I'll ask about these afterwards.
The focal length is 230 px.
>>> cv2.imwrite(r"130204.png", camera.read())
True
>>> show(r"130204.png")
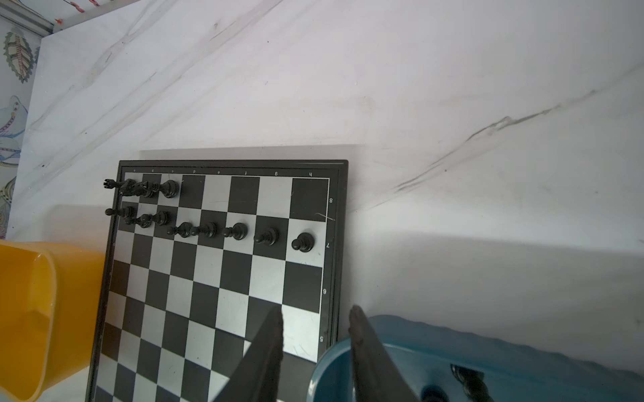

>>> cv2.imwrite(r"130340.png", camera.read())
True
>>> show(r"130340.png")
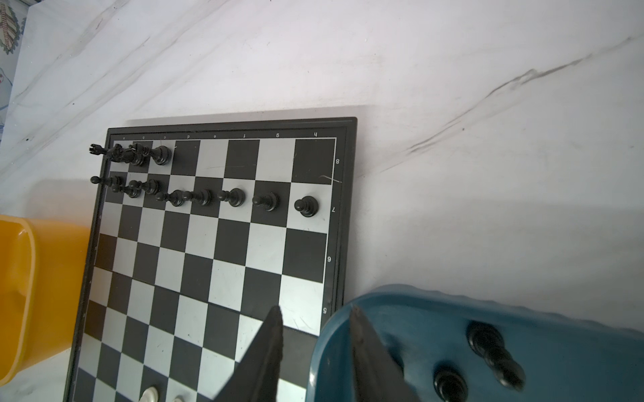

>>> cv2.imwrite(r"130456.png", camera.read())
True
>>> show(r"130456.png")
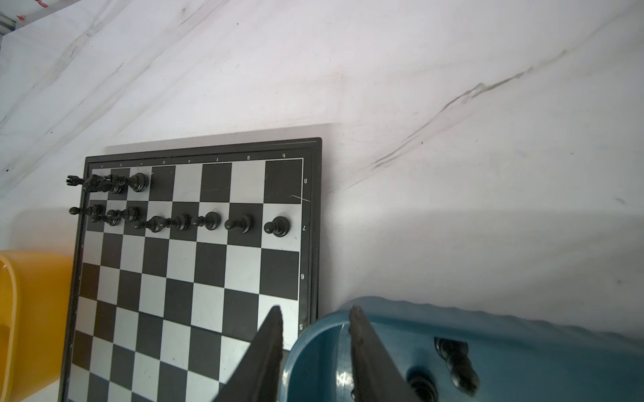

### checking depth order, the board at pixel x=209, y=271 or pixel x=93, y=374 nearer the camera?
The board at pixel x=209, y=271

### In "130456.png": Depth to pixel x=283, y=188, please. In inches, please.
7.5 in

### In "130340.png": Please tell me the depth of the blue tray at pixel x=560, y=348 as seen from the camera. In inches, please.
5.3 in

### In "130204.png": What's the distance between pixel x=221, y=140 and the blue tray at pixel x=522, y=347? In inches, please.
12.4 in

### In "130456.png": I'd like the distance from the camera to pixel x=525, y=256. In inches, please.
5.8 in

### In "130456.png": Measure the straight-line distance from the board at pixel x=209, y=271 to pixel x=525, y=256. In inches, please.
9.6 in

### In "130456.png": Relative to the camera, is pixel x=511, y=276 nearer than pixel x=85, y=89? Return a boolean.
True

